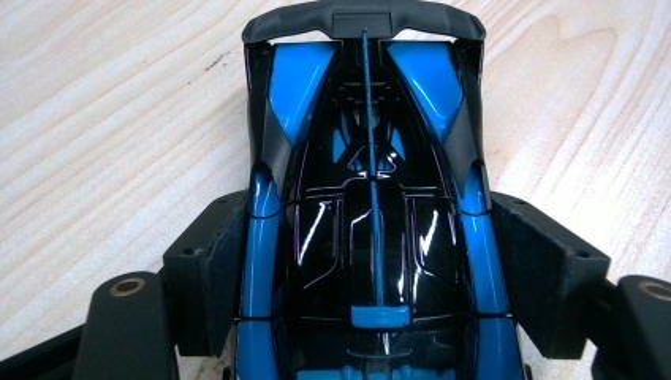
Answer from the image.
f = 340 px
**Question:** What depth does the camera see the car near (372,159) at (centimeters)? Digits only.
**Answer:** 8.1

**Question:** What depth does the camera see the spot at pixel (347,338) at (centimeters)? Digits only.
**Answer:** 7.2

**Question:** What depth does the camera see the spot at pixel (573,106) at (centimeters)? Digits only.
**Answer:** 12.7

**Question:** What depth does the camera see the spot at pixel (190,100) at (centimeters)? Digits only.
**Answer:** 13.2

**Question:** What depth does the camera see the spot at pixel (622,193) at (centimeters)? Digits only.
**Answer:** 11.4

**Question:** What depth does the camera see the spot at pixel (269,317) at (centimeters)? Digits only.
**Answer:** 7.3

